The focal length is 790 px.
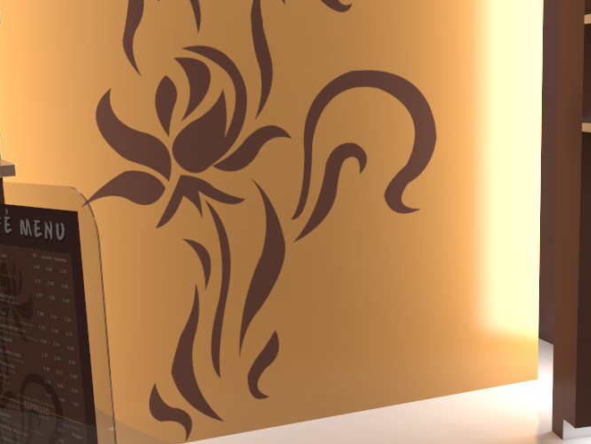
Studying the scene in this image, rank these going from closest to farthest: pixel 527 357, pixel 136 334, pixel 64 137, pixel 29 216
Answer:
1. pixel 29 216
2. pixel 64 137
3. pixel 136 334
4. pixel 527 357

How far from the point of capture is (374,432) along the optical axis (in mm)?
3673

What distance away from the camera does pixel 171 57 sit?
3.37m

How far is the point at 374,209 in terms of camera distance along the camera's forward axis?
3.78 meters

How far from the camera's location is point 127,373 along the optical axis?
3521 millimetres

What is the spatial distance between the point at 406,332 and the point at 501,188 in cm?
87

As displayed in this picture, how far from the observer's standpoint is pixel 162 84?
133 inches

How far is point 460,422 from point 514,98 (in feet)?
5.25

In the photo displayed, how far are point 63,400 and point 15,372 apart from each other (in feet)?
0.27

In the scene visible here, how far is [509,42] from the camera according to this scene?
3867 millimetres

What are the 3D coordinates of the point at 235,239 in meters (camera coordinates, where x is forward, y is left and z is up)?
(3.58, 0.27, -0.08)

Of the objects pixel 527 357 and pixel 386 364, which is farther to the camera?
pixel 527 357

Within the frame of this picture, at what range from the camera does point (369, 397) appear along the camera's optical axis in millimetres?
3924

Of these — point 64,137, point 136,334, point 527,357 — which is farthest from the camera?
point 527,357

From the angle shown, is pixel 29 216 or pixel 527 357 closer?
pixel 29 216

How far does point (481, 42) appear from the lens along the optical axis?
382 cm

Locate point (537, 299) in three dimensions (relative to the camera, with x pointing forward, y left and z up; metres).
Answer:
(4.15, -1.28, -0.41)

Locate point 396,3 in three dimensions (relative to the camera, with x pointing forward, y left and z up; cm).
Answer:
(365, -47, 101)

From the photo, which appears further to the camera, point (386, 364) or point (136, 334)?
point (386, 364)

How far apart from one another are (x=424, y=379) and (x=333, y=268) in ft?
2.58

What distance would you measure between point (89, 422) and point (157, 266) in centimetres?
269

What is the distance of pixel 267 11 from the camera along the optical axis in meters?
3.47

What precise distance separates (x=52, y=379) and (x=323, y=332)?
9.79 feet
